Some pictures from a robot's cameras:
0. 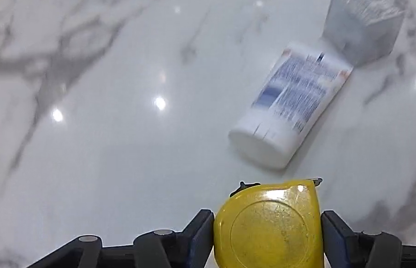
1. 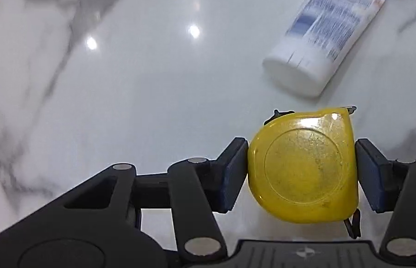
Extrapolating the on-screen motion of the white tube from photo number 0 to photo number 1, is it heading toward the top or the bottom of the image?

The top

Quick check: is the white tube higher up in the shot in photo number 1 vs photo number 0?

Yes

